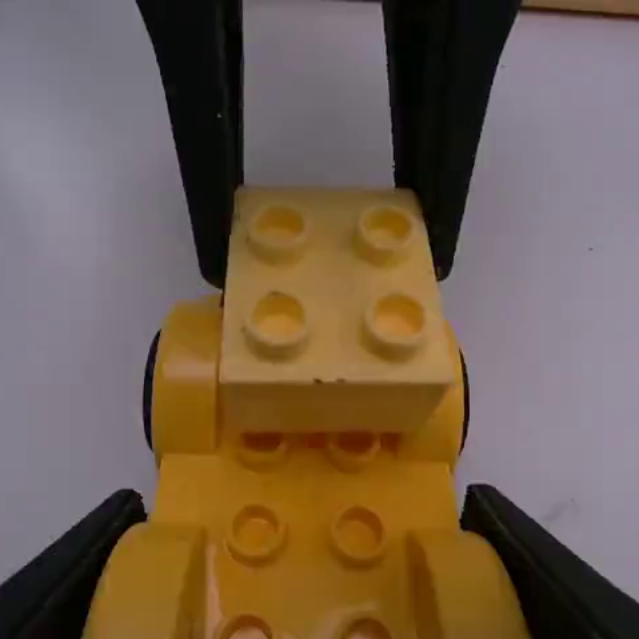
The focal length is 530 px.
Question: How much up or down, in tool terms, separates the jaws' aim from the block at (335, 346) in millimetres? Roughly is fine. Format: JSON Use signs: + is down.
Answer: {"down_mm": -37}

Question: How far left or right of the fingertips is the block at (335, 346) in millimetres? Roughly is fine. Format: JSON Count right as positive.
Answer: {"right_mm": 4}

